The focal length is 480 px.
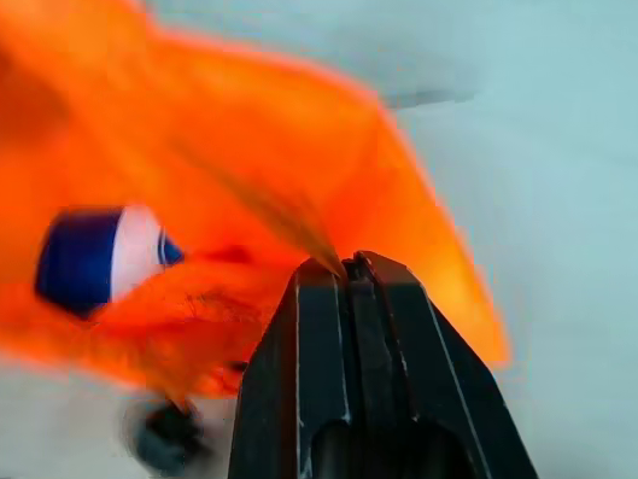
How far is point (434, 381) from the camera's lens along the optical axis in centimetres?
6.3

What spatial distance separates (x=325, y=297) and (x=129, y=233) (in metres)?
0.088

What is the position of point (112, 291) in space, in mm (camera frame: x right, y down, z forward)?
(-58, 15, 132)

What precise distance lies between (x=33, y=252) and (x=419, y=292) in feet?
0.389

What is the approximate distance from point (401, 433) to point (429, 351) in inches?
0.47

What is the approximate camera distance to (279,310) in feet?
0.242

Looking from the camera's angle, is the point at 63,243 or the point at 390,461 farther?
the point at 63,243

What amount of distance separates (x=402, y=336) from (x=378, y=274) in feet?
0.046

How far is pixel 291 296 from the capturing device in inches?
2.89

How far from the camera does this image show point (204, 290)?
13.2 centimetres

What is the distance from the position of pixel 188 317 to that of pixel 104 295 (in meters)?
0.025

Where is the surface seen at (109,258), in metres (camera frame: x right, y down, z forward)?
(-0.060, 0.006, 0.134)

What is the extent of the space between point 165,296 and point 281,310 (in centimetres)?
7.0

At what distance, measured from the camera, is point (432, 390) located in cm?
6.1

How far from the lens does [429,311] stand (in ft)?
0.235

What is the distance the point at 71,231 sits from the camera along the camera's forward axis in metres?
0.137

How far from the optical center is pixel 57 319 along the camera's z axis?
129 millimetres

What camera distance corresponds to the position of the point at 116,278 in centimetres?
13.3

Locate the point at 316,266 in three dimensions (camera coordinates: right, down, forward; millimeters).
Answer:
(0, 5, 84)
